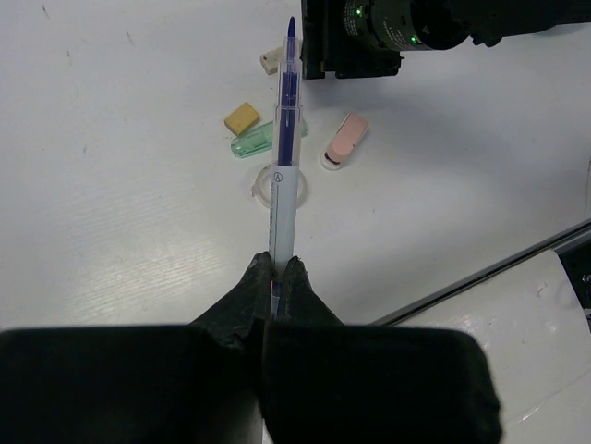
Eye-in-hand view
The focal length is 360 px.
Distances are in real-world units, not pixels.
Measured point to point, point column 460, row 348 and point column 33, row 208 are 16.1 inches apart.
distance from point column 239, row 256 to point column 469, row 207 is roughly 10.8 inches
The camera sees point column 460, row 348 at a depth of 1.3 inches.
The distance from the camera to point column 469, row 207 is 16.8 inches.
